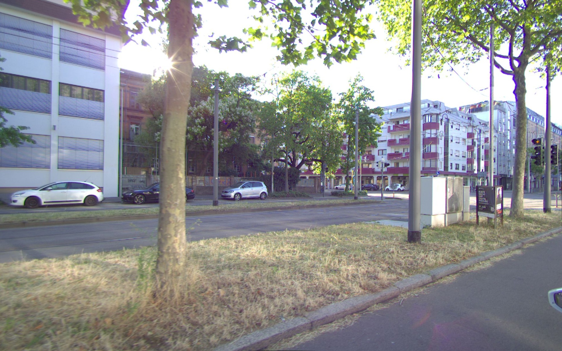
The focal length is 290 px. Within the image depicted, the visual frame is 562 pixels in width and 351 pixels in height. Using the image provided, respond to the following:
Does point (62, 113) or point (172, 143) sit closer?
point (172, 143)

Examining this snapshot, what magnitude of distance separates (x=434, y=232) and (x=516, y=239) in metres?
1.76

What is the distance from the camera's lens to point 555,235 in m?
7.84

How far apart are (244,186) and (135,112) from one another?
26.2m

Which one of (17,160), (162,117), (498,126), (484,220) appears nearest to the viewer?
(162,117)

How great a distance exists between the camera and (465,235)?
7.05m

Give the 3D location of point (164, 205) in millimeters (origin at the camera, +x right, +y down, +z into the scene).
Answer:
(-1189, 266, 2881)

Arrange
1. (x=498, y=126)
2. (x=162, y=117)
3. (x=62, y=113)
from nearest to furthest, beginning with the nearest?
(x=162, y=117) < (x=62, y=113) < (x=498, y=126)

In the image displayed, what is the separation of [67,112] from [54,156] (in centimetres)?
321

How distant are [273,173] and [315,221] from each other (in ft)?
71.4

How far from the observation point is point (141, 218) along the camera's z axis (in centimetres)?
1097

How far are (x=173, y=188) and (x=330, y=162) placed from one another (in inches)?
1383

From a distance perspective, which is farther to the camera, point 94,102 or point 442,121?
point 442,121

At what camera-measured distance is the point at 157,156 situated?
2810 millimetres

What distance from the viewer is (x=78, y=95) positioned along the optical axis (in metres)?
21.7

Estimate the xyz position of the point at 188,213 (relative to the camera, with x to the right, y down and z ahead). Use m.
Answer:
(-4.08, 1.50, 12.37)

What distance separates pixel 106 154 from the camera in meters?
22.3

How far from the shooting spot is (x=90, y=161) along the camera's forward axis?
21.8 m

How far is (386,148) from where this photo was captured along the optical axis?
203ft

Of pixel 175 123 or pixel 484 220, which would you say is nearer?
pixel 175 123

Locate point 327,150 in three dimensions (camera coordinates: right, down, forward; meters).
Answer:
(5.77, -3.36, 37.12)

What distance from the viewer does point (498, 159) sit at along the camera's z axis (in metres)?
79.9

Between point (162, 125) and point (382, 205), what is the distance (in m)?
16.9
